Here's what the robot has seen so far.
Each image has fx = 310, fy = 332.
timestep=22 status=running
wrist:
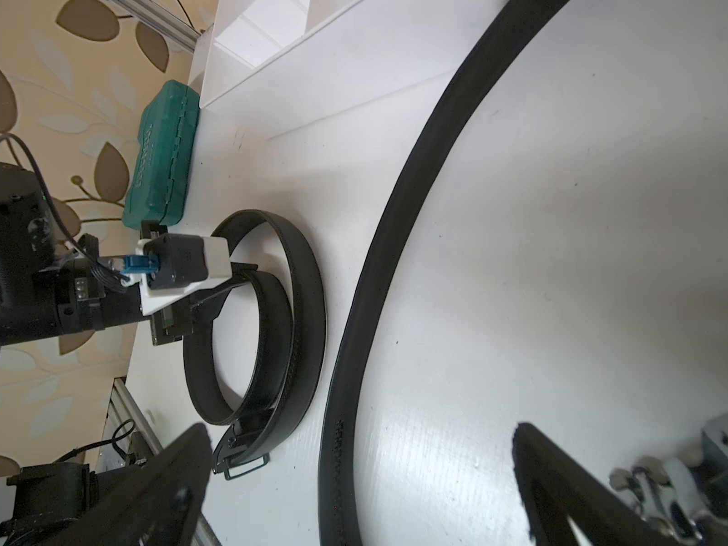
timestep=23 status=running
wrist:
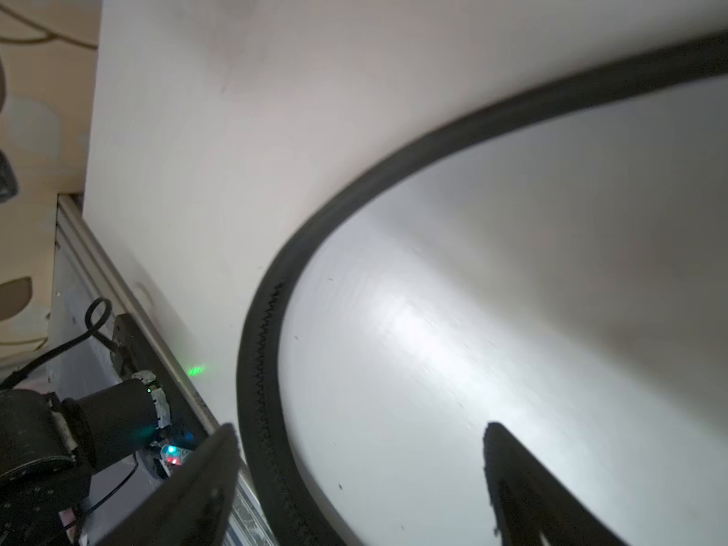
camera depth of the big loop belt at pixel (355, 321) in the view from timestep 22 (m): 0.22
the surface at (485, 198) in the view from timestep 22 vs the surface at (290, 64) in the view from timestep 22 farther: surface at (290, 64) in the view from timestep 22
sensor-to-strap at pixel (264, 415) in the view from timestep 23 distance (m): 0.22
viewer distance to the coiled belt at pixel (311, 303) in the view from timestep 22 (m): 0.26
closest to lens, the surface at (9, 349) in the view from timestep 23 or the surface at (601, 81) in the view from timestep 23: surface at (601, 81) in the view from timestep 23
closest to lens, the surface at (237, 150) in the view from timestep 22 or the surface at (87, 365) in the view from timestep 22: surface at (237, 150) in the view from timestep 22
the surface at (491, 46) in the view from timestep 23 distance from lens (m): 0.13
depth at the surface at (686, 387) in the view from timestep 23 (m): 0.11
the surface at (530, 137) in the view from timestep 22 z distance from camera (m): 0.18
